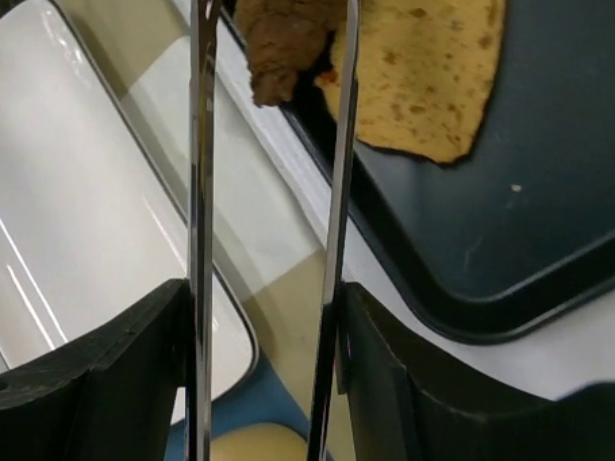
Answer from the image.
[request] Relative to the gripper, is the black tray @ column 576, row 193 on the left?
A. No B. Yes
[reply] A.
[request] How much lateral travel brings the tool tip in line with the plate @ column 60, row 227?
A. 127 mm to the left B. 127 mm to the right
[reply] A.
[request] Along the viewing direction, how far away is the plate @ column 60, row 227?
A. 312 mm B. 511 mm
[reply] A.
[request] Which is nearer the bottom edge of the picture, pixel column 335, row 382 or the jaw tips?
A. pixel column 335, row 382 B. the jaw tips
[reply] A.
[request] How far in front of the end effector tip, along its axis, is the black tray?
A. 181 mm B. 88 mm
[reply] B.
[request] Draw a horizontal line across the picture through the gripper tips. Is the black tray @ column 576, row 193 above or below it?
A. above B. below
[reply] A.
